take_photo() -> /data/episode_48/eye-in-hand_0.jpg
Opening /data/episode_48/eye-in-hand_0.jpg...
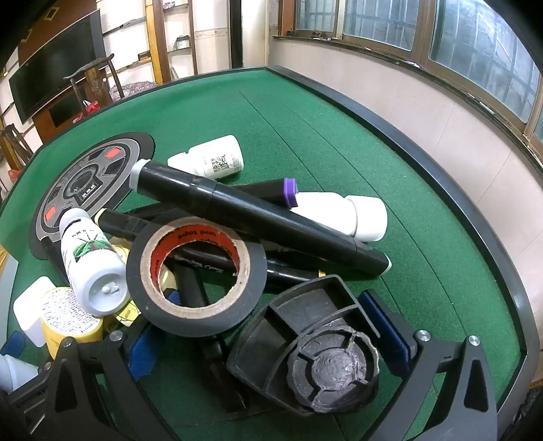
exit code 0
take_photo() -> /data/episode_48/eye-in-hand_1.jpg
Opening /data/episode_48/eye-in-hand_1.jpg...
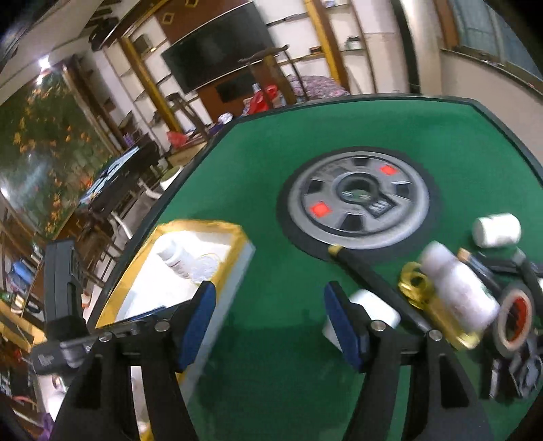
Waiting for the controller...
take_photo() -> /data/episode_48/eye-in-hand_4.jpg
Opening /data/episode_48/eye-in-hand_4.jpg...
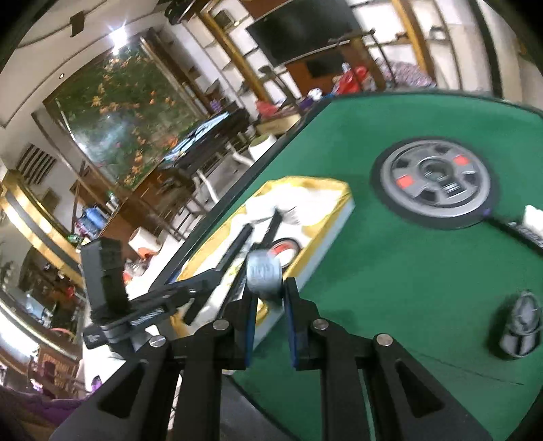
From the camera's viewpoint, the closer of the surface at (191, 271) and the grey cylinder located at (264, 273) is the grey cylinder located at (264, 273).
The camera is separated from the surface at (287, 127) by 2355 millimeters.
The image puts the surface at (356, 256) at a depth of 239 millimeters.
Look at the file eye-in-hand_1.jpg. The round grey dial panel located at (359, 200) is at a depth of 255 millimeters.
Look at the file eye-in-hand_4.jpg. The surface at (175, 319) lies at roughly 279 millimeters from the camera.
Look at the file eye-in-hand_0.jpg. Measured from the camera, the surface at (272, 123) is 242 millimeters away.
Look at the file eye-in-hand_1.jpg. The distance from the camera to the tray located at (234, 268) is 226 millimeters.
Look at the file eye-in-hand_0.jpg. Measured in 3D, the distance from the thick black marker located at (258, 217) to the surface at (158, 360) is 98 millimeters.
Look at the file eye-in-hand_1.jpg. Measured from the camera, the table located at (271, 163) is 397 millimeters away.
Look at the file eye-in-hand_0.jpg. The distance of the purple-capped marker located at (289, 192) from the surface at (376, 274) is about 75 millimeters.
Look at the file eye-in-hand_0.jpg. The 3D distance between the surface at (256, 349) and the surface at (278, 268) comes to 44 millimeters.
